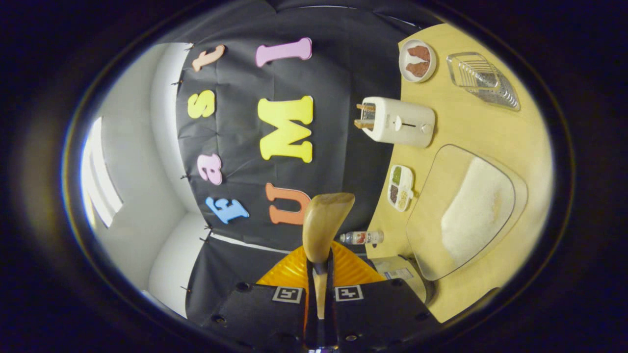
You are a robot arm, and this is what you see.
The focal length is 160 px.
From where this photo was taken, how far away is the small bottle at pixel [360, 238]? ~23.1 inches.
What's the range from the camera to the spoon at pixel [325, 225]? ~3.7 inches.
is the camera less than 5 inches away from the white toaster at pixel [398, 122] No.
Between the white toaster at pixel [398, 122] and the spoon at pixel [325, 225], what's the distance? ~13.0 inches.
Looking from the camera, how much further away is point [361, 182] than point [422, 248]? ~18.4 inches.
So how far away from us is point [441, 167] in this picture? ~12.1 inches.
Please report the distance between the lens and point [270, 199]. ~37.1 inches.
Please identify which of point [243, 164] and point [353, 85] is nearest the camera. Point [353, 85].
